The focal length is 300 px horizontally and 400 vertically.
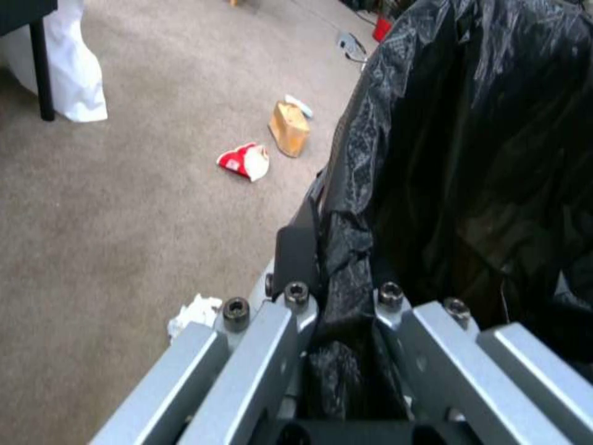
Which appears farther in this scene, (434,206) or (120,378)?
(120,378)

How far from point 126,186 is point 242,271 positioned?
0.311m

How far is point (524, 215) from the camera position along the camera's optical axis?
19.4cm

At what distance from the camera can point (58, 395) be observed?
1.416ft

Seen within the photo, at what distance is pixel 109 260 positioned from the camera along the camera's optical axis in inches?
22.74

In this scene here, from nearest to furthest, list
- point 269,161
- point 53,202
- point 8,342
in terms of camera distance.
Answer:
point 8,342 < point 53,202 < point 269,161

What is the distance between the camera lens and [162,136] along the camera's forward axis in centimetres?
85.1

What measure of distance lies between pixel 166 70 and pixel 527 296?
45.77 inches

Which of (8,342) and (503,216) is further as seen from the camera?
(8,342)

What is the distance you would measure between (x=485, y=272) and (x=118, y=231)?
2.136 feet

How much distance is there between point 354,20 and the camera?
3.119 meters

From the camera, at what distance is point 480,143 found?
170 millimetres

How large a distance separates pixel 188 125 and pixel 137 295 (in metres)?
0.493

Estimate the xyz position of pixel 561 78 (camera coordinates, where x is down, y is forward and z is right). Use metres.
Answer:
(-0.055, 0.154, 0.137)

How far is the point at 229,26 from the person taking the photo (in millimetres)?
1589

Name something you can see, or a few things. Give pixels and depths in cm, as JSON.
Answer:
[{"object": "liner", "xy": [469, 154], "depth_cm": 17.3}]

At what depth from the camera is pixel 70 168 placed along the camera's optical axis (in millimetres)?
670

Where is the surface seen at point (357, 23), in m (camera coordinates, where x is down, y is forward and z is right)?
(-1.529, 3.091, 0.634)
